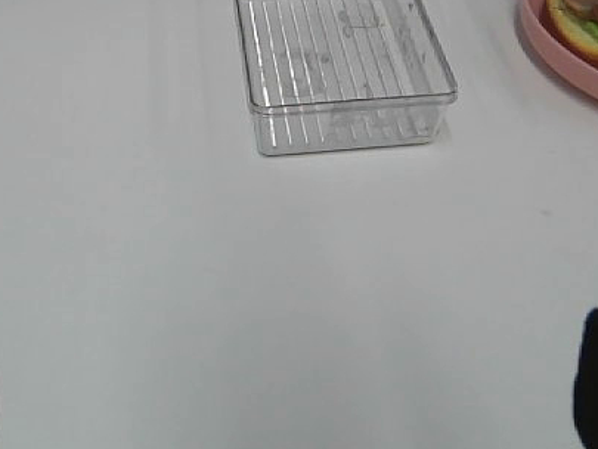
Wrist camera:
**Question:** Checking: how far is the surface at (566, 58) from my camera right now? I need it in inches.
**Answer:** 20.4 in

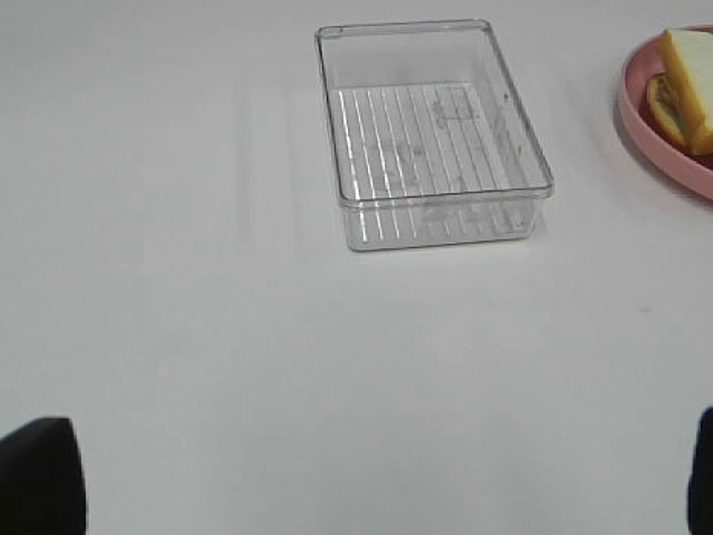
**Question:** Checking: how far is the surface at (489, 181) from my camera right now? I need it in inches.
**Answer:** 20.8 in

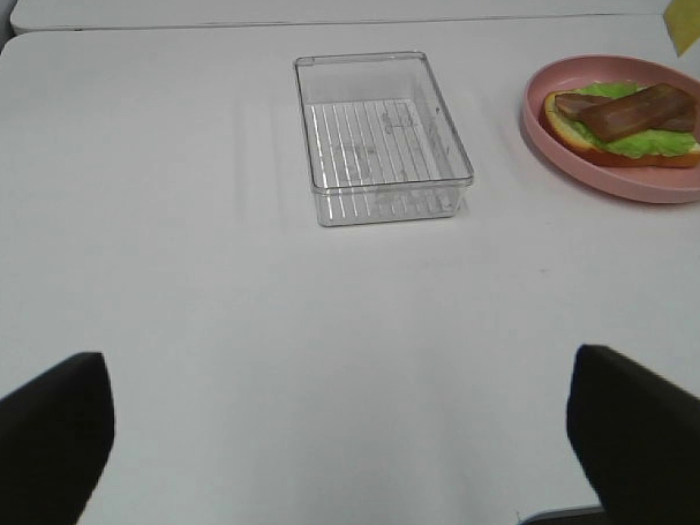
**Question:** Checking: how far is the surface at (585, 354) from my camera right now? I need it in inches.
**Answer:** 4.6 in

